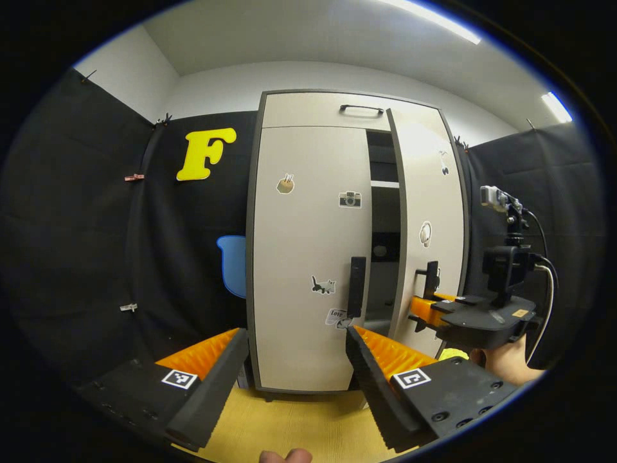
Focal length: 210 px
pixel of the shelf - (385, 184)
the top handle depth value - 44.5 cm.
